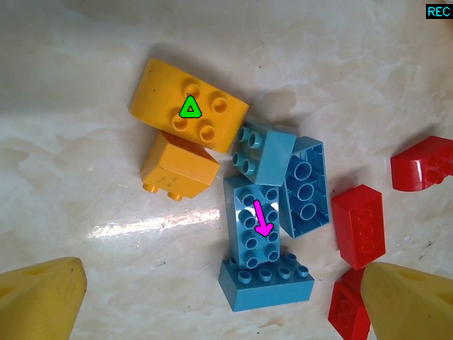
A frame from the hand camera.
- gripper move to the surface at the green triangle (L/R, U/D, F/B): left 0.7 inches, up 1.5 inches, forward 3.0 inches
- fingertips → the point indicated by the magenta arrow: 3.9 inches
